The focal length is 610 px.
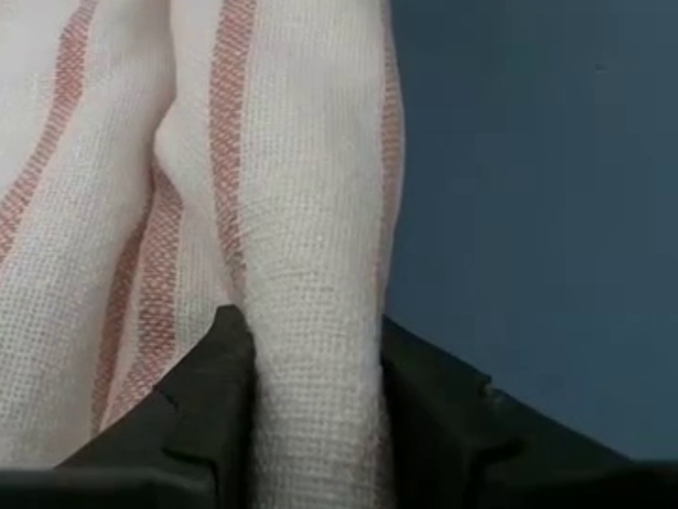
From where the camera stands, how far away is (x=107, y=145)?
0.13m

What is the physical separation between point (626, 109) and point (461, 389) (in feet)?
0.39

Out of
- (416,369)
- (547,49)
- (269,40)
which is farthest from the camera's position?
(547,49)

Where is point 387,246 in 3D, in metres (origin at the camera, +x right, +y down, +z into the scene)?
(0.008, -0.001, 0.113)

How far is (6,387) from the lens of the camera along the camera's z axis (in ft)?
0.34

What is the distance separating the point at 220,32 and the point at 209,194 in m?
0.04

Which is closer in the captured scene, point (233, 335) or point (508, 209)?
point (233, 335)

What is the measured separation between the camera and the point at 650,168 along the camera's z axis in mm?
160

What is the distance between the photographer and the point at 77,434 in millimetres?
111

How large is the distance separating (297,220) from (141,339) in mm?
45

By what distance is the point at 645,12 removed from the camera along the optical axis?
181mm

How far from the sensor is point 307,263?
101mm

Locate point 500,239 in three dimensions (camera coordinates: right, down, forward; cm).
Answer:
(3.5, -0.3, 14.1)

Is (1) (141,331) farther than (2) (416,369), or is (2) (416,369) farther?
(1) (141,331)

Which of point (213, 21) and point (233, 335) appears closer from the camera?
point (233, 335)

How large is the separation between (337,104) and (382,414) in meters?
0.06

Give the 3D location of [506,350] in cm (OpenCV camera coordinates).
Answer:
(3.3, 1.9, 13.2)

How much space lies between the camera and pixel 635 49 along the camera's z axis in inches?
6.88

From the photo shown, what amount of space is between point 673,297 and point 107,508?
14.2cm

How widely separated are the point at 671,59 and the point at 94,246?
6.21 inches

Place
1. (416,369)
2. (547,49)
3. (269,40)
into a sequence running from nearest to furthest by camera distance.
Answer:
(416,369) → (269,40) → (547,49)

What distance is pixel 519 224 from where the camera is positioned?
0.473ft

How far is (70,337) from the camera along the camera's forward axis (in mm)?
113
